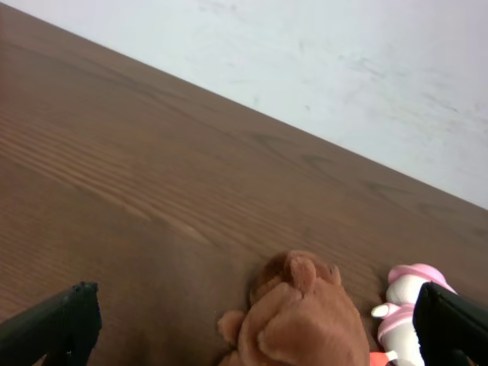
Q1. A shout from the camera bounces off each object. Which of the plush at 303,318 or the duck at 403,305 sends its echo back quicker?
[1] the plush [2] the duck
A1. [1]

Q2. Which way does the duck at 403,305 travel if it's shoved outward, away from the photo's middle, right or left?
[1] left [2] right
A2. [2]

Q3. If the arm drove the camera straight at either of the duck at 403,305 or the plush at 303,318 at the same speed, which would leave more time to stop before impact?
[1] the duck [2] the plush
A3. [1]

Q4. If you stood in front of the camera facing into its lens, which hand would be on the side of the duck at 403,305: left or right?
[1] right [2] left
A4. [2]

